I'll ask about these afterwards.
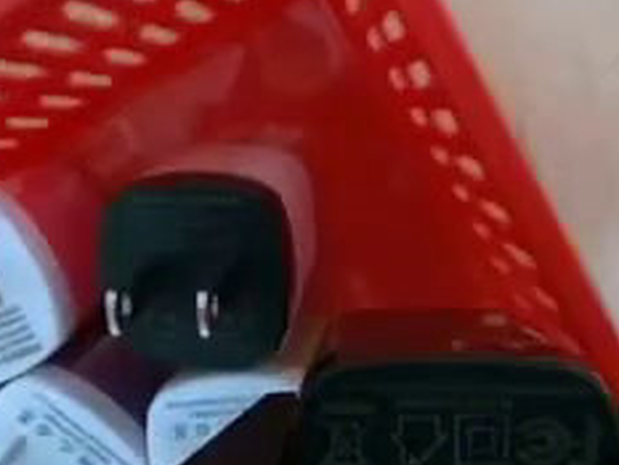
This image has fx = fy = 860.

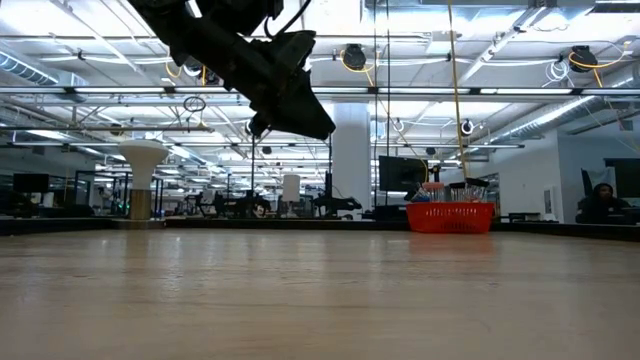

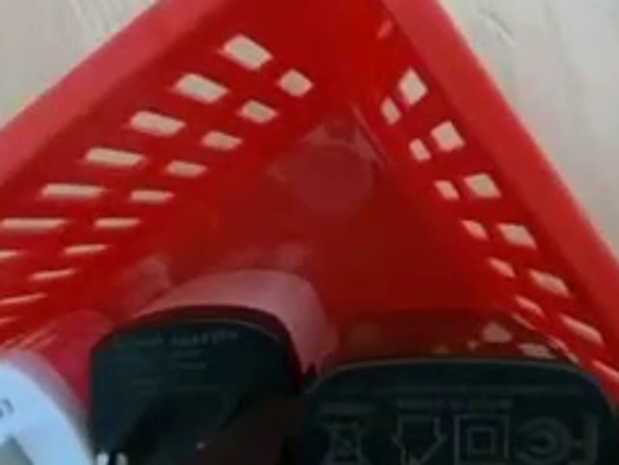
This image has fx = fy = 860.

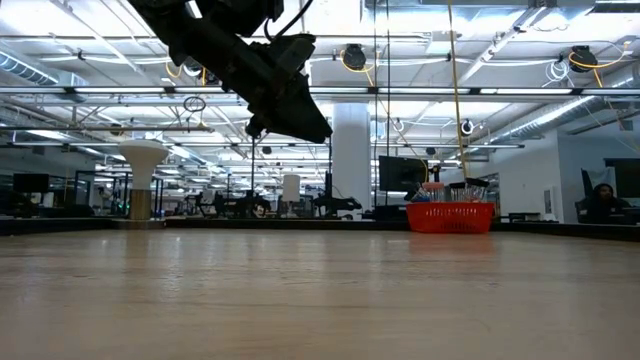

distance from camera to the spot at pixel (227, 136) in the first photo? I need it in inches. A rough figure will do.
The distance between the lens and the spot at pixel (227, 136) in the first photo is 6 inches.
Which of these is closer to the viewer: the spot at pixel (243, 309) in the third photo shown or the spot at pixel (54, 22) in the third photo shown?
Between the spot at pixel (243, 309) in the third photo shown and the spot at pixel (54, 22) in the third photo shown, the lens is nearest to the spot at pixel (243, 309) in the third photo shown.
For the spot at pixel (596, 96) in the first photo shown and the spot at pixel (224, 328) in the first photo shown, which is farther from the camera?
Between the spot at pixel (596, 96) in the first photo shown and the spot at pixel (224, 328) in the first photo shown, the more distant from the lens is the spot at pixel (596, 96) in the first photo shown.
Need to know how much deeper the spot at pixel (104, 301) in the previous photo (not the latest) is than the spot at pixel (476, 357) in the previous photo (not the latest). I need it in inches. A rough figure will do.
The extra depth of the spot at pixel (104, 301) in the previous photo (not the latest) over the spot at pixel (476, 357) in the previous photo (not the latest) is 3 inches.
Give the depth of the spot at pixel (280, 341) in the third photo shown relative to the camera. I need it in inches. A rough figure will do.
The distance between the lens and the spot at pixel (280, 341) in the third photo shown is 4 inches.
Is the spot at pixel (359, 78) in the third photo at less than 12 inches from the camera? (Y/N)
Y
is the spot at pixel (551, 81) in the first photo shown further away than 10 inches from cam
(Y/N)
N
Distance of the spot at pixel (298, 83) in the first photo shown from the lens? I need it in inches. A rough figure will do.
The z-distance from the camera to the spot at pixel (298, 83) in the first photo shown is 6 inches.
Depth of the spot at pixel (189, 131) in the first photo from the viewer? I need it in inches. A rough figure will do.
The depth of the spot at pixel (189, 131) in the first photo is 6 inches.
